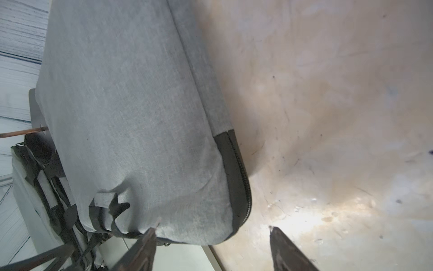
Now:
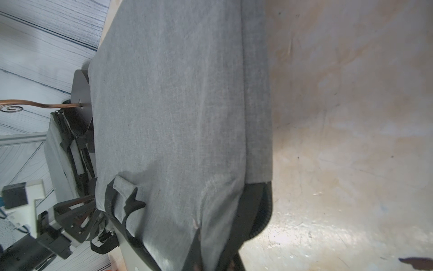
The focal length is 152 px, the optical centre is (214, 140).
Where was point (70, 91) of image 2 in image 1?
[29, 119]
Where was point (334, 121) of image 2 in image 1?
[302, 9]
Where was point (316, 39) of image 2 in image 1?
out of view
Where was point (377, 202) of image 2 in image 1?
[382, 87]
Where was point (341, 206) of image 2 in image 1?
[339, 115]
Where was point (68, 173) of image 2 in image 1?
[40, 209]
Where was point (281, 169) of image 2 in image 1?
[258, 103]
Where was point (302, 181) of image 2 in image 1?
[286, 105]
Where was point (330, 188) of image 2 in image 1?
[319, 97]
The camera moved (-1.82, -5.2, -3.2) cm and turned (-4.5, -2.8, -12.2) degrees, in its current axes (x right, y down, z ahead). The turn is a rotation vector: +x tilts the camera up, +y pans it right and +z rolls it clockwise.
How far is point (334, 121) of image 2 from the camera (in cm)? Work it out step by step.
Match in image 1: (302, 9)
Lens distortion: small, but non-square pixels can throw off triangulation
Depth ≈ 11.3 cm
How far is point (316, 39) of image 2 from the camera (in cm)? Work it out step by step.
Match in image 1: out of view, so can't triangulate
Depth ≈ 11.1 cm
